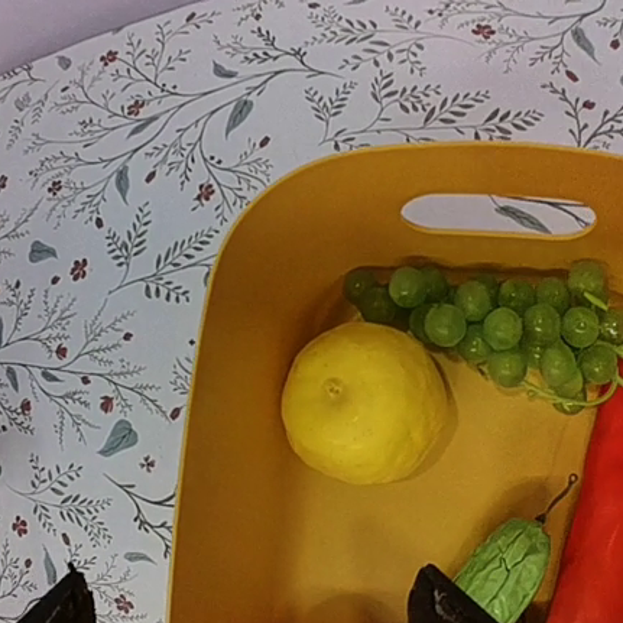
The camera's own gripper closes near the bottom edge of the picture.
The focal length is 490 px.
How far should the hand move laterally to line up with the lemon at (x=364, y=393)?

Roughly 4.6 centimeters right.

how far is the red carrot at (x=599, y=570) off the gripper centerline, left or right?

Roughly 16.5 centimeters right.

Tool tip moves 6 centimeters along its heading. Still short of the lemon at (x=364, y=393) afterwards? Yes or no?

yes

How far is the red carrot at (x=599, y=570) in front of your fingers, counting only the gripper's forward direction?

Looks like 4.8 centimeters.

